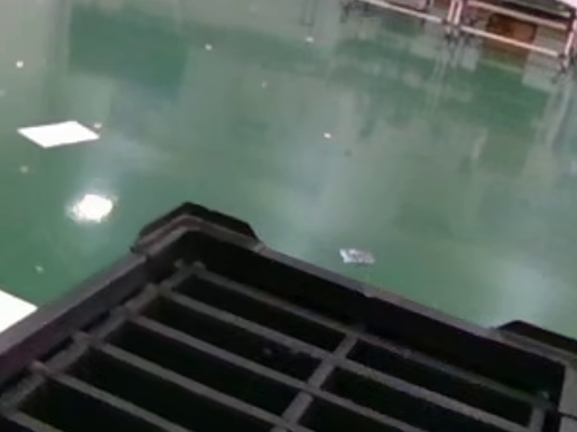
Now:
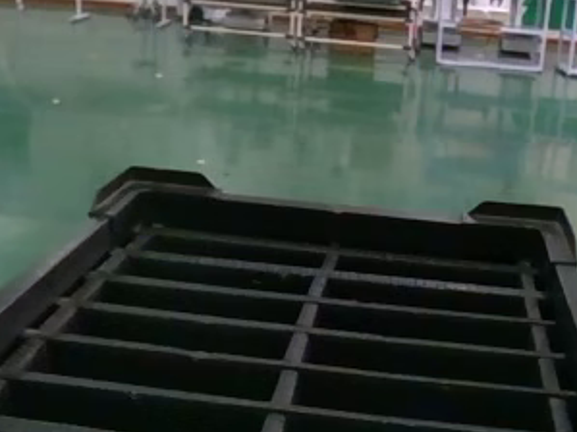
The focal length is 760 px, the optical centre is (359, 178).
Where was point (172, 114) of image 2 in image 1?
[313, 81]
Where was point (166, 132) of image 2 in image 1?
[303, 97]
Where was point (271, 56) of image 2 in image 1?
[424, 38]
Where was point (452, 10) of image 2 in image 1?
out of view
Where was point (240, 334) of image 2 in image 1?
[225, 413]
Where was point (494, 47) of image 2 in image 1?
out of view
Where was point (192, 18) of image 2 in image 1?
out of view
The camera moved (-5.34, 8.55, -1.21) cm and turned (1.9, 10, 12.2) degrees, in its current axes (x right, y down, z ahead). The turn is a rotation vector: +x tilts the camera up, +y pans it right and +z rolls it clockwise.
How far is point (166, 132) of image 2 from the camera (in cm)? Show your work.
In image 1: (303, 97)
Lens distortion: small
Corrected for the turn = (303, 97) rotated by (-1.9, -10, -12.2) degrees = (154, 149)
Parallax in y = 149 - 132 = 17 px
Pixels from centre = 149 - 178 = -29 px
Depth = (focal length · move down - pixels from centre · move ahead) / parallax = (760 · 8.55 - (-29) · (-1.21)) / 17 = (6498 - 35.09) / 17 = 6462.91 / 17 = 380.2 cm
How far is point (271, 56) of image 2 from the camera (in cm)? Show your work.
In image 1: (424, 38)
Lens distortion: small
Corrected for the turn = (424, 38) rotated by (-1.9, -10, -12.2) degrees = (264, 67)
Parallax in y = 67 - 56 = 11 px
Pixels from centre = 67 - 178 = -111 px
Depth = (focal length · move down - pixels from centre · move ahead) / parallax = (760 · 8.55 - (-111) · (-1.21)) / 11 = (6498 - 134.31) / 11 = 6363.69 / 11 = 578.5 cm
